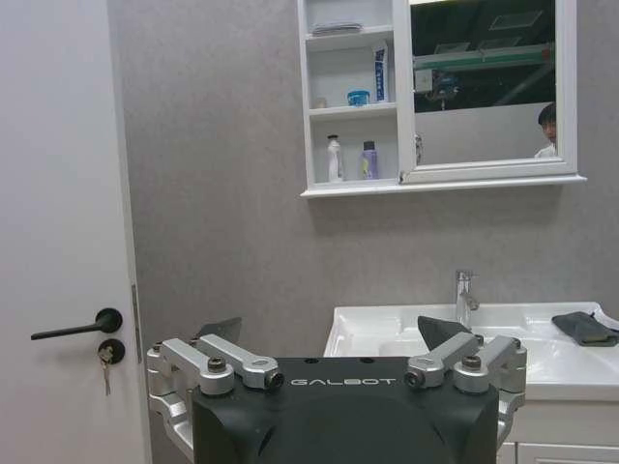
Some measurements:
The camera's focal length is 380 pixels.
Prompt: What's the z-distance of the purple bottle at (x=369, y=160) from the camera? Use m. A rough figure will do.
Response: 0.29 m.

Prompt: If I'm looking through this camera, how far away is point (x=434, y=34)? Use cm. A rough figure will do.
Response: 18 cm.

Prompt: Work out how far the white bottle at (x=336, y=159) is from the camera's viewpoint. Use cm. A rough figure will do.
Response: 30 cm.

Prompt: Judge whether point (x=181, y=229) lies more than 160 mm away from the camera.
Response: Yes.

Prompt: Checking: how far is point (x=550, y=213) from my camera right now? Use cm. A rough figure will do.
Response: 16 cm.

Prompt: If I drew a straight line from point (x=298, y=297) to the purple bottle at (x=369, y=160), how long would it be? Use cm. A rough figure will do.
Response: 12 cm.

